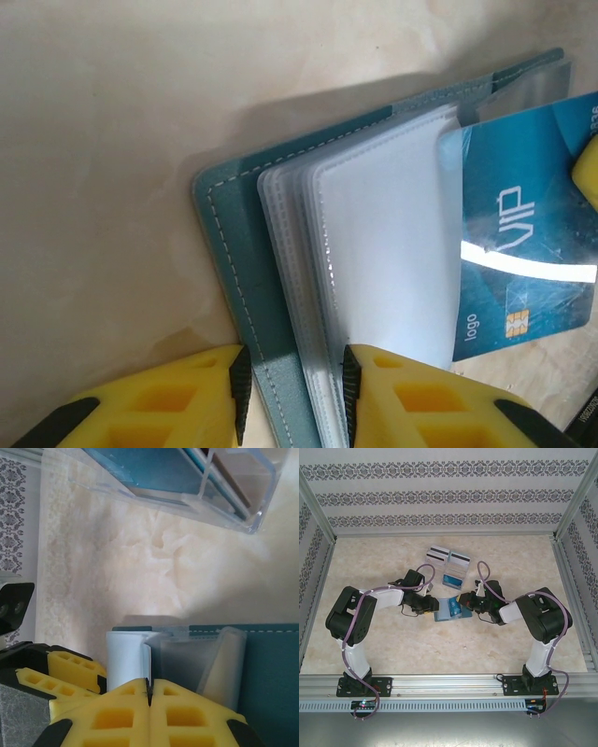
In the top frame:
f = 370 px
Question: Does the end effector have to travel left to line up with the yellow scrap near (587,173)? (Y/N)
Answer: N.

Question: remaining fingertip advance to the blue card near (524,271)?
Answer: 32 millimeters.

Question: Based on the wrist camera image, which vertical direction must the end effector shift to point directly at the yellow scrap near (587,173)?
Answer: Up.

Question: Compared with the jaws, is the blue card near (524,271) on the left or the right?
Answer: Right.

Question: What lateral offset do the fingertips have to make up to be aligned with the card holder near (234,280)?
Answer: Left 14 millimeters.

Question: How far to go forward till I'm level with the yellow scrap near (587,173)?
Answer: 32 millimeters.

